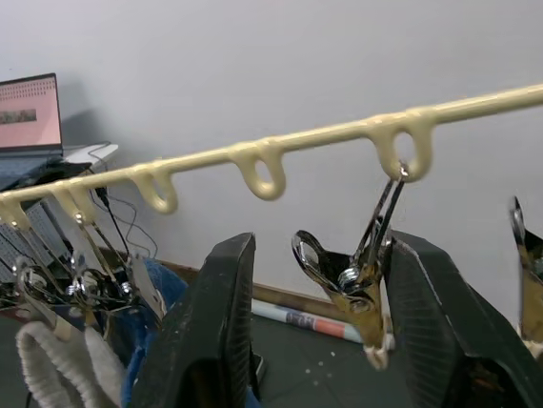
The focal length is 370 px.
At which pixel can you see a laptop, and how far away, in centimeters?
(23, 114), 110.5 centimeters

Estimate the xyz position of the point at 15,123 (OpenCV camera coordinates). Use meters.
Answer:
(-0.757, -0.239, 1.114)

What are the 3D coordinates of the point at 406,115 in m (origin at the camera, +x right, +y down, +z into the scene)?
(0.034, -0.023, 0.093)

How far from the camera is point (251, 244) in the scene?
0.099 metres

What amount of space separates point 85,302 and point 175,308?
110 mm

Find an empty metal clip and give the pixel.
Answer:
(355, 279)

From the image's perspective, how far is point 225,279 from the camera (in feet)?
0.244

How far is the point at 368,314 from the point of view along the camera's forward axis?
0.383 ft

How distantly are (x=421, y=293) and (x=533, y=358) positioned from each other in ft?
0.069

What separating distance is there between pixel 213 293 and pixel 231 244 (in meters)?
0.023

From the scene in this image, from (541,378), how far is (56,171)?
1.113 metres

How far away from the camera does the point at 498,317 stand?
0.065 metres

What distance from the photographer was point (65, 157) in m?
1.064

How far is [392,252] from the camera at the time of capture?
0.304ft

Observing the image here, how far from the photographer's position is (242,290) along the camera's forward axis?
7.8cm

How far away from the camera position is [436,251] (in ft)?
0.264
